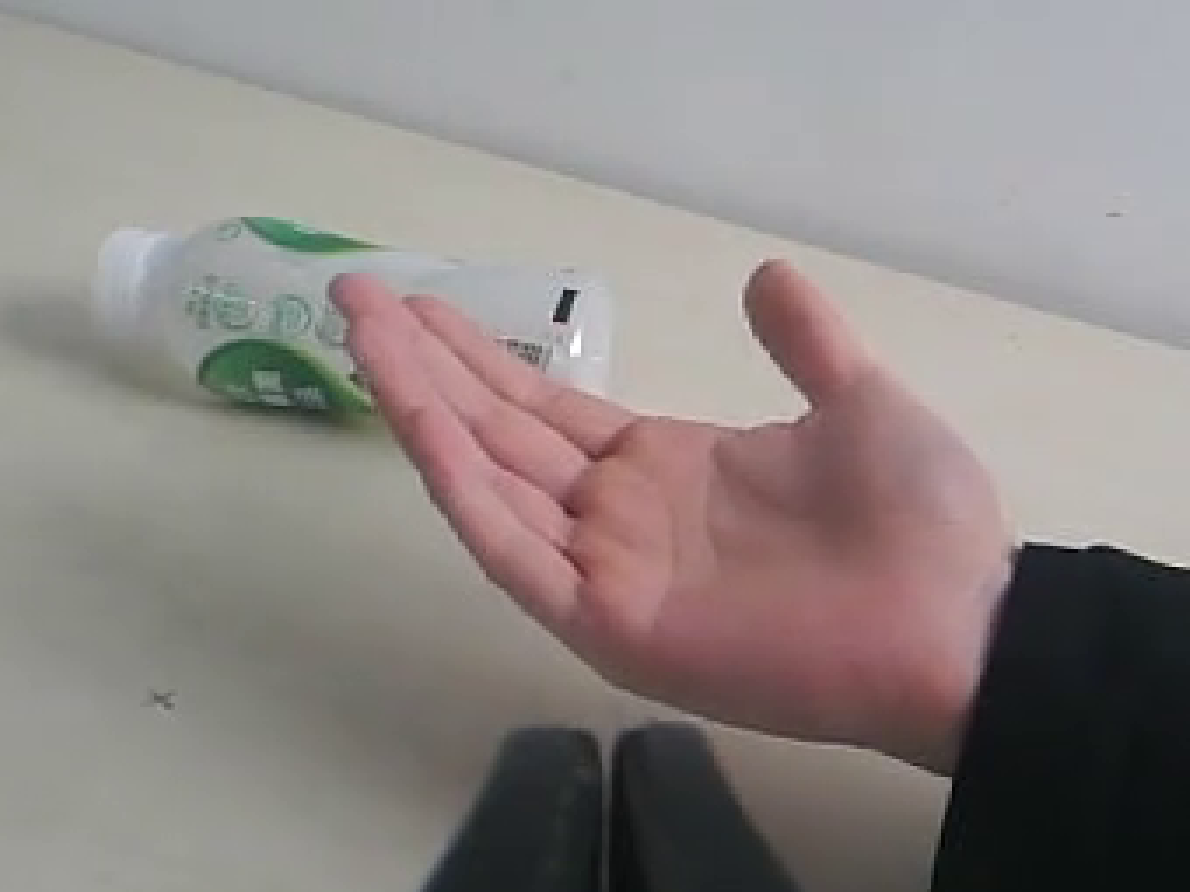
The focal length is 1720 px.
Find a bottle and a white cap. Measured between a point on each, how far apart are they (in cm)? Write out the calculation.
Bottle: pixel (232, 299), depth: about 56.8 cm
White cap: pixel (131, 250), depth: about 59.2 cm
Offset in the image plane: about 4.4 cm
Depth offset = 59.2 - 56.8 = 2.4 cm
Distance = sqrt(offset in the image plane^2 + depth offset^2) = sqrt(4.4^2 + 2.4^2) = 5.0 cm
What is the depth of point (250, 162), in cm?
77.8
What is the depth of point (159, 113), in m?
0.82
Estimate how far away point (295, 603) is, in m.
0.51
